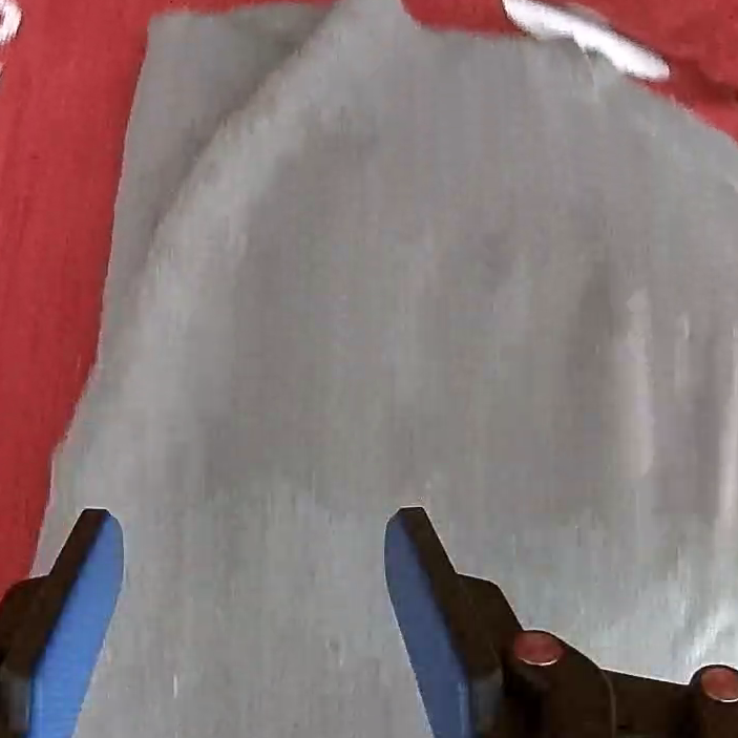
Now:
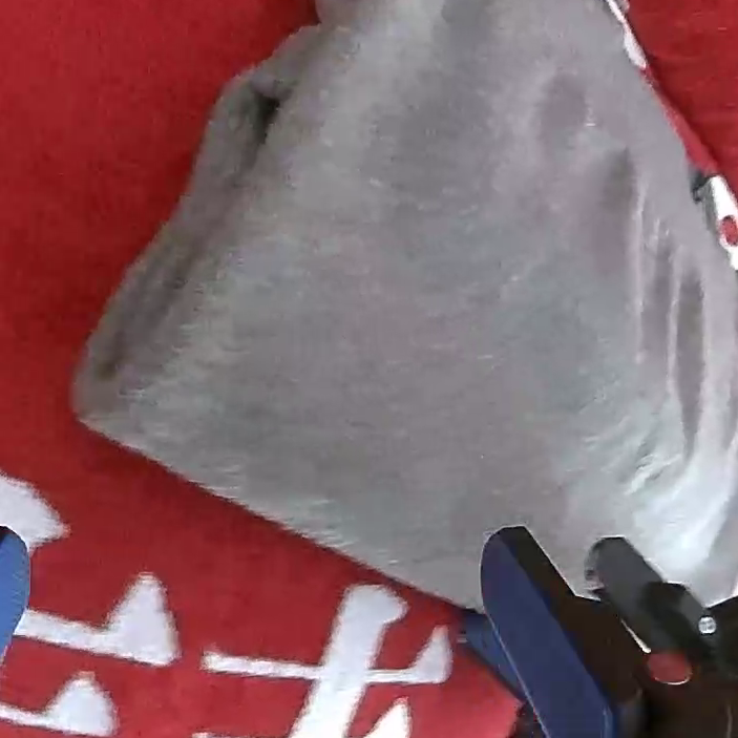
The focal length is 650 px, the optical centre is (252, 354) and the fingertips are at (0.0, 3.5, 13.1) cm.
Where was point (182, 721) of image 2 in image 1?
out of view
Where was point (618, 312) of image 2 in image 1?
[608, 498]
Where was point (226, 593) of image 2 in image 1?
out of view
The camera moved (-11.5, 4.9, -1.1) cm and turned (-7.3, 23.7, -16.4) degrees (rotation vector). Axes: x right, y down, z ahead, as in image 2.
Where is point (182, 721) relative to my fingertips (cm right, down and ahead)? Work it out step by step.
Match in image 1: out of view, so can't triangulate
Estimated depth ≈ 14.9 cm
Right of the camera ≈ -1.8 cm
Down from the camera ≈ 9.5 cm
Offset = (right, down, depth) − fingertips = (-1.8, 9.5, 14.9) − (0.0, 3.5, 13.1) = (-1.8, 6.0, 1.8) cm
Would closing now pinch that exact spot? no
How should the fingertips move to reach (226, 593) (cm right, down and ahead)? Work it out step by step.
Match in image 1: out of view, so can't triangulate
Estimated depth ≈ 15.3 cm
Right of the camera ≈ -0.7 cm
Down from the camera ≈ 5.9 cm
Offset = (right, down, depth) − fingertips = (-0.7, 5.9, 15.3) − (0.0, 3.5, 13.1) = (-0.7, 2.4, 2.2) cm
Would closing now pinch that exact spot? no
